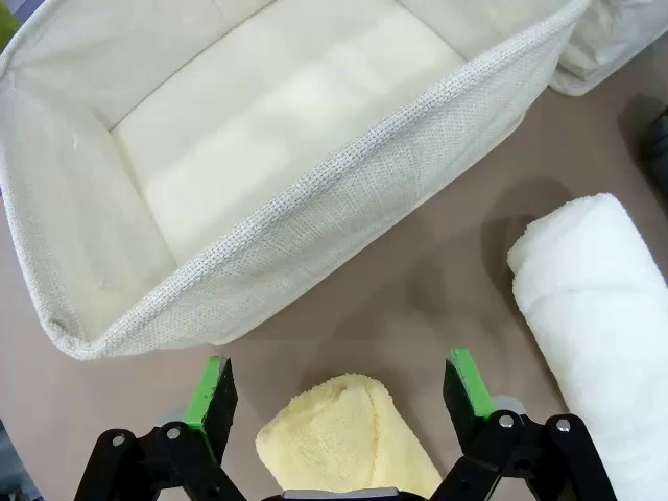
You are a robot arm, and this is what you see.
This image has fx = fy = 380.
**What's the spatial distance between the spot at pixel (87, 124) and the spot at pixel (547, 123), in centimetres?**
34.3 centimetres

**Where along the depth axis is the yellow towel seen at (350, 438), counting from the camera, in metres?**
0.169 metres

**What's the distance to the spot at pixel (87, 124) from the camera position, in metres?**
0.231 metres

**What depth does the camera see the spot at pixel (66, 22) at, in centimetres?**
16.9 centimetres

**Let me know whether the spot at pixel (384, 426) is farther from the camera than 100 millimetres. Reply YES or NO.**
YES

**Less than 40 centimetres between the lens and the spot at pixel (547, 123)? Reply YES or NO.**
YES

